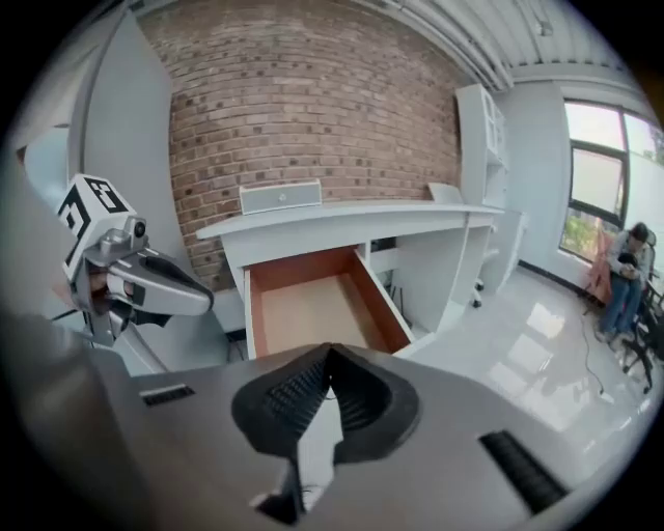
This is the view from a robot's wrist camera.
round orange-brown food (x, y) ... round orange-brown food not visible
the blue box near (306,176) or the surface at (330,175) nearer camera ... blue box not visible
the surface at (459,283) depth (from camera) ... 89 cm
closer to camera (the surface at (347,173) vs the surface at (351,216)) ... the surface at (351,216)
the drawer near (310,301) camera depth ... 43 cm
